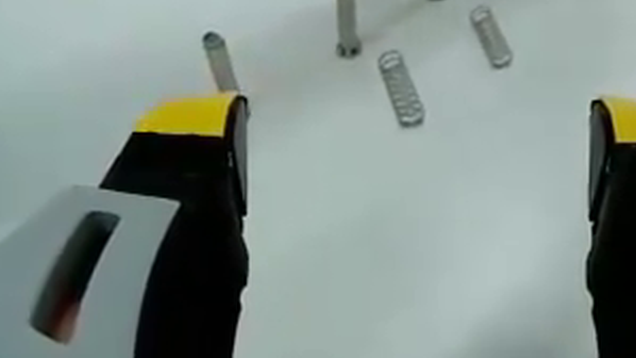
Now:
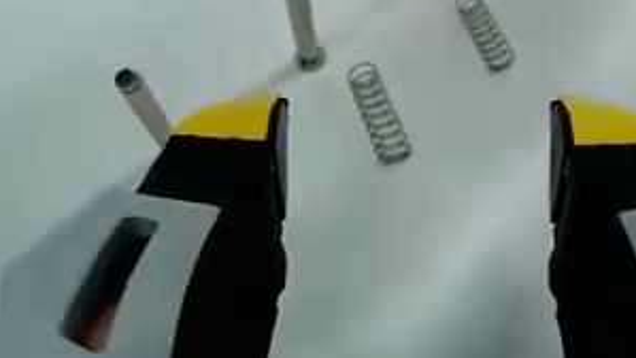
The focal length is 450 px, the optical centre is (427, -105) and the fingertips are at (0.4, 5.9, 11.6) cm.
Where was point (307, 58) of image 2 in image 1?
[347, 47]
